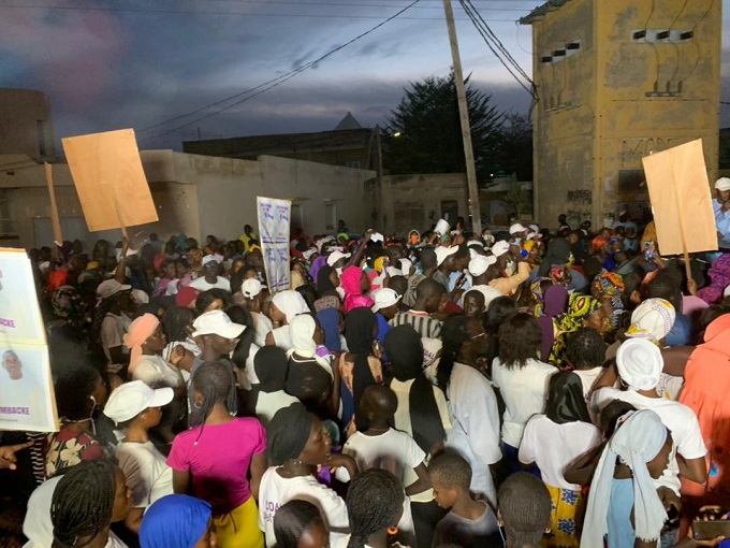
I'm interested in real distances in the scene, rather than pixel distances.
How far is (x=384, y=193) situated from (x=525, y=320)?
26759mm

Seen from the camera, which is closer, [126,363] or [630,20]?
[126,363]

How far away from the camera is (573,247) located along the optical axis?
32.2 feet

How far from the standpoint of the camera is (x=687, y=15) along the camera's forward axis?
19.3 metres

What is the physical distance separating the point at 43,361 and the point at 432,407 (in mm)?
2205

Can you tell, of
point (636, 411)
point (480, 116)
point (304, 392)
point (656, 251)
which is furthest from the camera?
point (480, 116)

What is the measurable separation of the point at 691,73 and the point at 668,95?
103 cm

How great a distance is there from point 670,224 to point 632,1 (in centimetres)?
1730

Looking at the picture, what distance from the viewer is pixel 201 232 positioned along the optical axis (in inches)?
695

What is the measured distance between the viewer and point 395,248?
339 inches

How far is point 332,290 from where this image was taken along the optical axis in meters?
6.43

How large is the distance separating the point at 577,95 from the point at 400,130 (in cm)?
2094

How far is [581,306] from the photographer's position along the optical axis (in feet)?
15.2

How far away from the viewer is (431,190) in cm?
3027

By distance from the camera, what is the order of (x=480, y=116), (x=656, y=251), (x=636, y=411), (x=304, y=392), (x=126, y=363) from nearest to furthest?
(x=636, y=411) → (x=304, y=392) → (x=126, y=363) → (x=656, y=251) → (x=480, y=116)

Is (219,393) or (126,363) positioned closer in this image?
(219,393)

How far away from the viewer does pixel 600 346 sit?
12.1 ft

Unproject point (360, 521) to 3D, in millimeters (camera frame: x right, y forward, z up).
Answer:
(-19, 2314, -980)

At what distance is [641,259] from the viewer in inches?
274

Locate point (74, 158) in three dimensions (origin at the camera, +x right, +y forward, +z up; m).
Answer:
(-3.19, 6.41, 1.27)

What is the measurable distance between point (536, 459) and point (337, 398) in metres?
1.64

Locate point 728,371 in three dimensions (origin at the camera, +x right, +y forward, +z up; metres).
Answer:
(2.06, 3.31, -0.55)
